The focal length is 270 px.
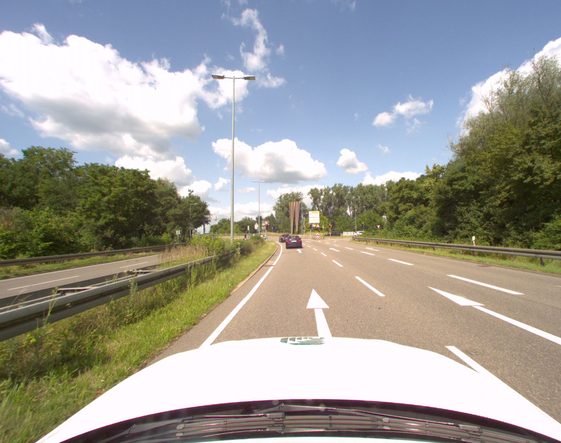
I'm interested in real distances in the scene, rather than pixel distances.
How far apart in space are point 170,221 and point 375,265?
4339cm

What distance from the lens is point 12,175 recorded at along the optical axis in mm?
45408

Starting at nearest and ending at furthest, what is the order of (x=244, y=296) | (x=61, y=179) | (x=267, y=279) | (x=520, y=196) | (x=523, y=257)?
1. (x=244, y=296)
2. (x=267, y=279)
3. (x=523, y=257)
4. (x=520, y=196)
5. (x=61, y=179)

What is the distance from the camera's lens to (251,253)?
19.2m

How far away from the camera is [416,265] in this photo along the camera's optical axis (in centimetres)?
1191

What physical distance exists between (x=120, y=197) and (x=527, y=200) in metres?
31.7

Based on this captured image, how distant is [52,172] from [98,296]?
61.4 m

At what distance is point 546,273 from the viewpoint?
889 centimetres

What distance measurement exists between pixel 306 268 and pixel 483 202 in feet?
49.8

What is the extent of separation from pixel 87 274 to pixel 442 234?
25.0 m

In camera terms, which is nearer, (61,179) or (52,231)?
(52,231)

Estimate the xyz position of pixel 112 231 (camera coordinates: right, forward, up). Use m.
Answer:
(-15.43, 26.30, -0.98)

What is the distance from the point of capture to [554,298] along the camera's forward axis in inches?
221

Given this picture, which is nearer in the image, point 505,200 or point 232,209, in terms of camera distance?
point 232,209

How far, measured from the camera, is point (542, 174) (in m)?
12.8

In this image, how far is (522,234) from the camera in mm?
14608

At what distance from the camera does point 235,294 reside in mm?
6974

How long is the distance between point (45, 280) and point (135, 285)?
9685 mm

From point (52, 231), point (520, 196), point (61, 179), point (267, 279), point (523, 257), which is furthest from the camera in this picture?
point (61, 179)

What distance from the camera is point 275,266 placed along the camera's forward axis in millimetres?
12984

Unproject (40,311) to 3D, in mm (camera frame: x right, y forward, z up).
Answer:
(-2854, 3404, -1073)

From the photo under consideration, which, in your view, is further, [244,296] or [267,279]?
[267,279]

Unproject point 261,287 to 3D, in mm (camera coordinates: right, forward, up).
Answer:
(-522, 7846, -1911)
